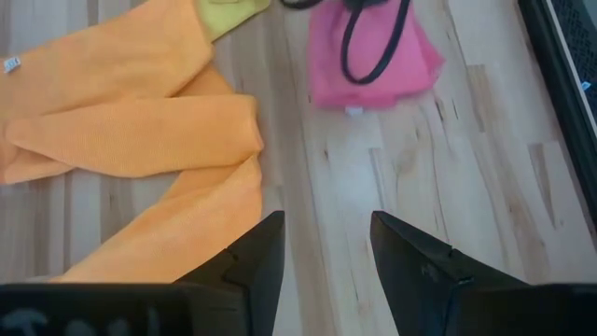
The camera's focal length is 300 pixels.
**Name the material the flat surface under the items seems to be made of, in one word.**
Wood

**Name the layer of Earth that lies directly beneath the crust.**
The mantle

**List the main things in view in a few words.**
orange cloth, pink item, black cord, gripper fingers, wooden surface

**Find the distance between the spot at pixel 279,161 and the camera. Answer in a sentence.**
The picture puts the spot at pixel 279,161 at a depth of 374 millimeters.

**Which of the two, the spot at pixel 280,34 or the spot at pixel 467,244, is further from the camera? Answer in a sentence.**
In this photo, of the spot at pixel 280,34 and the spot at pixel 467,244, the more distant one is the spot at pixel 280,34.

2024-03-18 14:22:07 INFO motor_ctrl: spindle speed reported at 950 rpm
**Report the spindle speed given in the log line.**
950 rpm

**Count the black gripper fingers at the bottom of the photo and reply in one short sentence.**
There are two gripper fingers.

